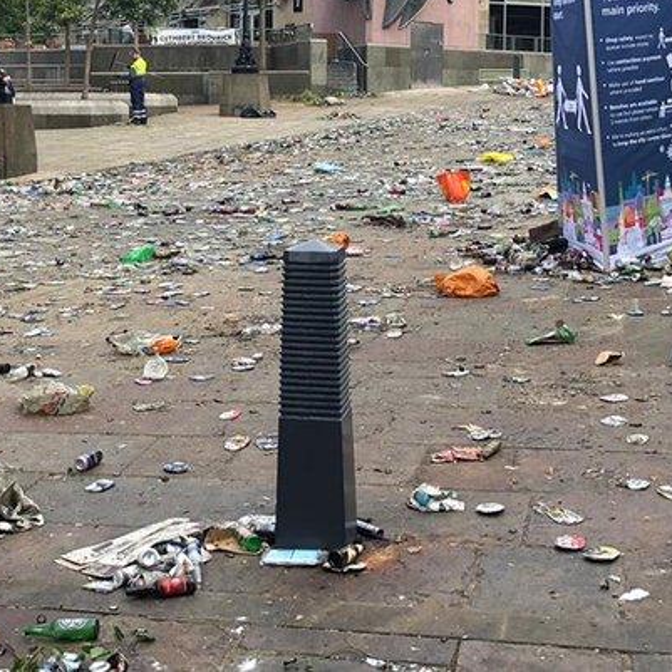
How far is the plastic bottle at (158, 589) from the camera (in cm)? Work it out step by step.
Opposite edges: (126, 592), (197, 584)
Physical size: about 23.6 cm
Apparent size = sqrt((197 - 126)^2 + (592 - 584)^2) = 71 px
Focal length: about 1330 px
Depth = focal length * physical size / apparent size = 1330 * 23.6 / 71 = 442.1 cm
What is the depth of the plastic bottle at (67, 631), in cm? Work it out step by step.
Opposite edges: (24, 630), (100, 630)
Physical size: about 23.3 cm
Apparent size = 100 - 24 = 76 px
Depth = focal length * physical size / apparent size = 1330 * 23.3 / 76 = 407.8 cm
